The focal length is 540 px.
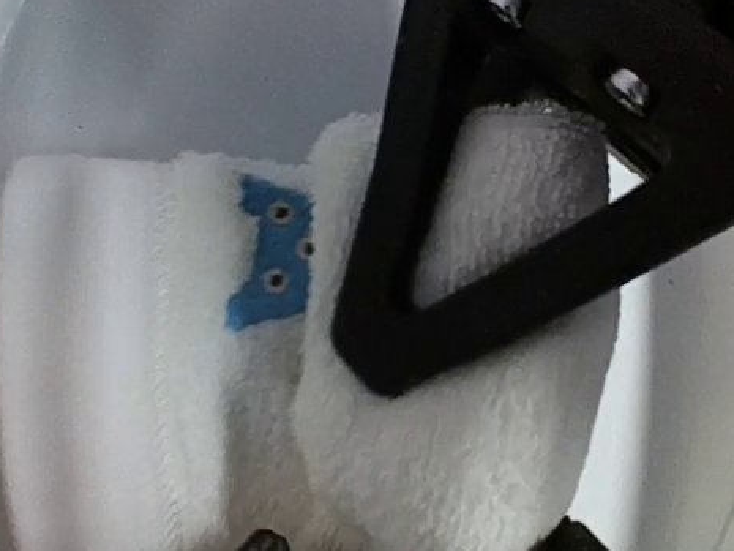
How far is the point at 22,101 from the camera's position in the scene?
0.106m

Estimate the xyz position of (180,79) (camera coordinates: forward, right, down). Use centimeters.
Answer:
(12.2, -4.6, -4.8)

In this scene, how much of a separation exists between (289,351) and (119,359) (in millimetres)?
35

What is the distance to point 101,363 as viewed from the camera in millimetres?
99

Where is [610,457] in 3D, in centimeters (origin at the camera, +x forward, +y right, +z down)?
(16.5, 8.2, 6.2)

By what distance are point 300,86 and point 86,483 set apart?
0.108 meters

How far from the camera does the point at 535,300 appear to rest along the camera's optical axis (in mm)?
71

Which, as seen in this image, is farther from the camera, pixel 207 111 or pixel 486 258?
pixel 207 111

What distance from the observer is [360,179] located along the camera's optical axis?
9.0cm

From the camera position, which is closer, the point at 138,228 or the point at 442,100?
the point at 442,100

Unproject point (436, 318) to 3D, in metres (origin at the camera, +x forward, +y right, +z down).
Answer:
(0.080, 0.010, 0.006)

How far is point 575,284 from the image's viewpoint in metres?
0.067

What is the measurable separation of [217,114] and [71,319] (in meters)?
0.060

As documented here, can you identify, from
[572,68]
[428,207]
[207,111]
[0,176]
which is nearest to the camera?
[572,68]

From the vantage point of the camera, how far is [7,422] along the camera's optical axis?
0.303ft

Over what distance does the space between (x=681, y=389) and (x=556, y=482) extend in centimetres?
13.6

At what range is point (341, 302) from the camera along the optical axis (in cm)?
8.9

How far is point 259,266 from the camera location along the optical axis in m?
0.111

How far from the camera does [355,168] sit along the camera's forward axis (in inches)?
3.56

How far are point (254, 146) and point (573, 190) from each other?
8.1 centimetres

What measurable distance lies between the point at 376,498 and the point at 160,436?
0.150ft

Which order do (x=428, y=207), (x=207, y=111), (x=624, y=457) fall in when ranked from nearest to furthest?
1. (x=428, y=207)
2. (x=207, y=111)
3. (x=624, y=457)

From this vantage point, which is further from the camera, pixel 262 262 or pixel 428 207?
pixel 262 262
